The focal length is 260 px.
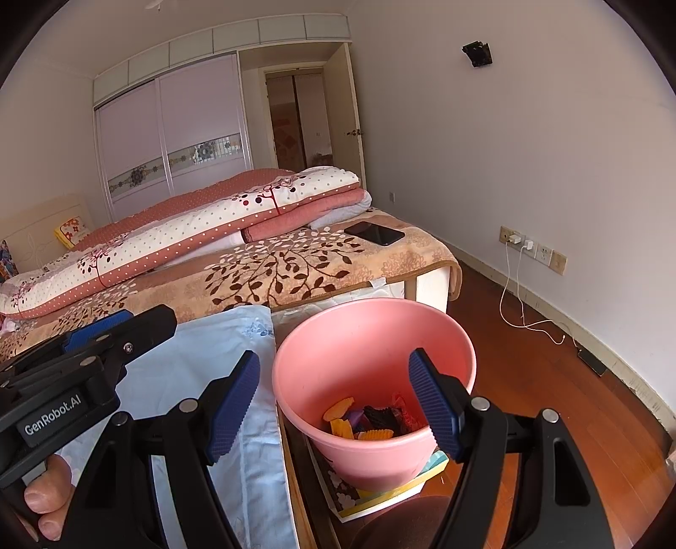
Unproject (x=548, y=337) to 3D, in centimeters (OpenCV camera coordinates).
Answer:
(90.7, 21.7, 82.2)

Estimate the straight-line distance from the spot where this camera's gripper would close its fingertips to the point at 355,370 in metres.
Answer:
0.284

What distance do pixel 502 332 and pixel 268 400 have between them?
101.3cm

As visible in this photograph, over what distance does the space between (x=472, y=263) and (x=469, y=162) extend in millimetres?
601

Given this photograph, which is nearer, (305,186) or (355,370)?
(355,370)

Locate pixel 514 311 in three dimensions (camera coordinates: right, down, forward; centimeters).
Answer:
(84.3, 11.6, 101.4)

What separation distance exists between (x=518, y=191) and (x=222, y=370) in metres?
1.335

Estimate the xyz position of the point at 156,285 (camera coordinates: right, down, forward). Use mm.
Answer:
(-463, -4, 556)

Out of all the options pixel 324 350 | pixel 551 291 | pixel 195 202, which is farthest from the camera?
pixel 195 202

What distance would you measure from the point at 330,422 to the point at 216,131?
268.7cm

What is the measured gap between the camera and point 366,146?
2364 millimetres

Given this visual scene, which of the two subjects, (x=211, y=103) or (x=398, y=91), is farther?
(x=211, y=103)

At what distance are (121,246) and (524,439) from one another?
897 mm

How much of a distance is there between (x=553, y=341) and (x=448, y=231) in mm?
1026

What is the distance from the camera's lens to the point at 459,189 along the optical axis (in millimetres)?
1378

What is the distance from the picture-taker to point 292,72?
2.490m

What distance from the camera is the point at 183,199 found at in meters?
1.442

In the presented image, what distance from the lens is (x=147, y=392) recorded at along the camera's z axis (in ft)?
0.927

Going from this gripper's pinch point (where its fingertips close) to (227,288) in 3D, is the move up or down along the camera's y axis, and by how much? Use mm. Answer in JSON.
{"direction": "up", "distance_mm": 34}

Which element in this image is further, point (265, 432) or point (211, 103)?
point (211, 103)

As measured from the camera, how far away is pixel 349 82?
201.3 centimetres

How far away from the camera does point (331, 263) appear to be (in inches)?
20.92

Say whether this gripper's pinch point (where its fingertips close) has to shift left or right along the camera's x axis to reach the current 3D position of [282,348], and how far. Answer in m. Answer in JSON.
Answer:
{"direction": "left", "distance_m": 0.063}

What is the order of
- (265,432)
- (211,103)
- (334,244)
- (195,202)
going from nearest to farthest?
(265,432), (334,244), (195,202), (211,103)

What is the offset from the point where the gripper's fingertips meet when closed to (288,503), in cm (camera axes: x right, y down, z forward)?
(-4.1, 14.5, 3.0)

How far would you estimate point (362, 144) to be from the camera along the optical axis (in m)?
2.361

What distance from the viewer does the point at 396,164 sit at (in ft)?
6.485
